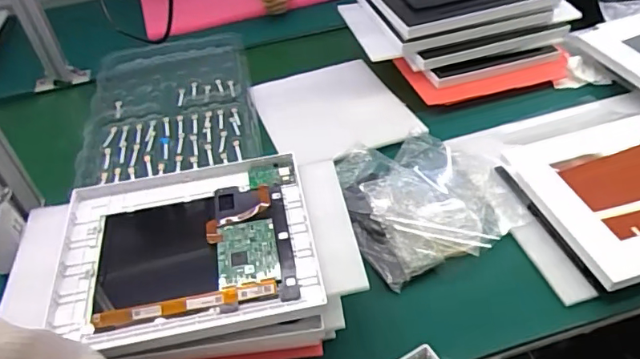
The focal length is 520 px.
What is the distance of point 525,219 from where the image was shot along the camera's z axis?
0.74 meters

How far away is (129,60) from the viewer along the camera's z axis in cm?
130.2

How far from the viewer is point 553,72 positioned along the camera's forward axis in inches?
40.21

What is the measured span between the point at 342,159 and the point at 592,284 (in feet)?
1.35

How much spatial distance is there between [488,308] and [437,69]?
521 millimetres

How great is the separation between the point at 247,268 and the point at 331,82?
620 millimetres

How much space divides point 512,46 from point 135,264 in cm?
107.3

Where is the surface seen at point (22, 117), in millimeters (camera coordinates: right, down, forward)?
(-740, -155, 1296)

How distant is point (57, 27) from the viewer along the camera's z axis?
4.080 ft

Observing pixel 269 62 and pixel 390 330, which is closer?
pixel 390 330

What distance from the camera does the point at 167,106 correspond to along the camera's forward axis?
1134mm

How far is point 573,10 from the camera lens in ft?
3.40

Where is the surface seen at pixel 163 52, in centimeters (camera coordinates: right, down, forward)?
(-39.9, -32.4, 132.4)

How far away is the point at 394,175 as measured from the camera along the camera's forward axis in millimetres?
805

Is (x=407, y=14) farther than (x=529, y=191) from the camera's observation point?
Yes

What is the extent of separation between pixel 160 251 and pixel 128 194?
710 millimetres

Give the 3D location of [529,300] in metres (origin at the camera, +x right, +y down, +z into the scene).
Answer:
(0.263, 0.151, 0.651)

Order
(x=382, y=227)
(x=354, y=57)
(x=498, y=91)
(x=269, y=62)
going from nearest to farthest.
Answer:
1. (x=382, y=227)
2. (x=498, y=91)
3. (x=354, y=57)
4. (x=269, y=62)

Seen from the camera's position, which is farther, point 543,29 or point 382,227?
point 543,29

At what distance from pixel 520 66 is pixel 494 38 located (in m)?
0.07

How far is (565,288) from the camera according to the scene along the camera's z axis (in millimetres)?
667

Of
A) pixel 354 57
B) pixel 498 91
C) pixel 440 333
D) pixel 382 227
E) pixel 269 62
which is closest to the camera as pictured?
pixel 440 333

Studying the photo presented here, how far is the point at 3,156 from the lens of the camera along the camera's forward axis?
2.490 feet
